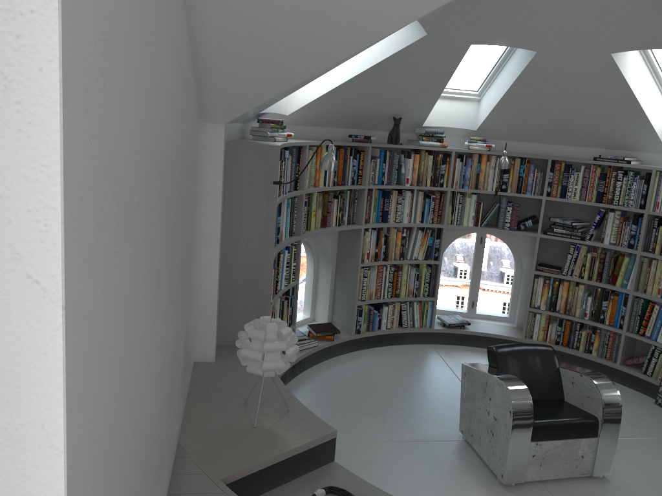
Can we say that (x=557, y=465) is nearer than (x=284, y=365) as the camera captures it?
No

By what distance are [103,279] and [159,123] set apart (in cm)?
71

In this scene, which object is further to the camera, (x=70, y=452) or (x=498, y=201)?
(x=498, y=201)

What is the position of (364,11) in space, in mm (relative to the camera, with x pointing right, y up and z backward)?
(131, 848, -2210)

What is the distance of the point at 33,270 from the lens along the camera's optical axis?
0.79m

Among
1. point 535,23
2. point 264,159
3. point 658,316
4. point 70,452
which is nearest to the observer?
point 70,452

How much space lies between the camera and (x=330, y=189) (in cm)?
501

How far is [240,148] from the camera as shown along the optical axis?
3.63 metres

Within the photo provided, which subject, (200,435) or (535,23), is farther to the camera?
(535,23)

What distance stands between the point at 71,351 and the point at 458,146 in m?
5.53

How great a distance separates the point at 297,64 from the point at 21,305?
2.03 m

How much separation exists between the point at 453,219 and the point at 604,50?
6.90ft

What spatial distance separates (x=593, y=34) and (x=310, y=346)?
11.4 feet

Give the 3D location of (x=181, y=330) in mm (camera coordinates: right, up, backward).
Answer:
(-689, -464, -2650)

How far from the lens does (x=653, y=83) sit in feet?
16.1

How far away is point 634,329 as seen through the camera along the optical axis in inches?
210

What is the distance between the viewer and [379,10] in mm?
2200

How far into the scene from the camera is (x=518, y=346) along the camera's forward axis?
424 cm

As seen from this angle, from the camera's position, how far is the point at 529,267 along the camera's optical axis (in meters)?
6.13

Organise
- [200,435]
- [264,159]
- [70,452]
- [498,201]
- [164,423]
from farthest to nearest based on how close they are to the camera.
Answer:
1. [498,201]
2. [264,159]
3. [200,435]
4. [164,423]
5. [70,452]

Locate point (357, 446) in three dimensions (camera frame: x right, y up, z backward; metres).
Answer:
(0.19, -1.52, -4.04)

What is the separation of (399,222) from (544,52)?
203 centimetres

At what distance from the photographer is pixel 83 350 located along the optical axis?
0.92 metres
